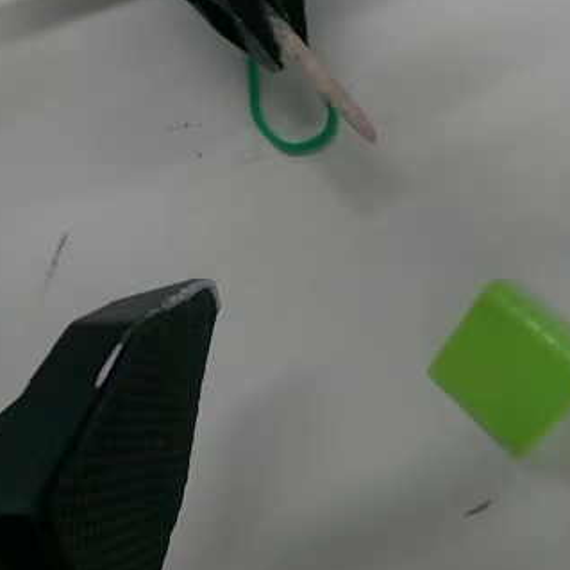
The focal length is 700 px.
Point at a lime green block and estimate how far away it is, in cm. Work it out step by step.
Position in the image: (517, 367)
Endpoints: (464, 319), (565, 412)
Size in pixels = sqrt((565 - 464)^2 + (412 - 319)^2) = 137 px
Physical size: about 2.9 cm
Distance from the camera = focal length * physical size / size in pixels = 700 * 2.9 / 137 = 14.8 cm
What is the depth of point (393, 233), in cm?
17.8
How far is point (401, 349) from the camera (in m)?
0.16
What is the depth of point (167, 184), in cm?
18.3
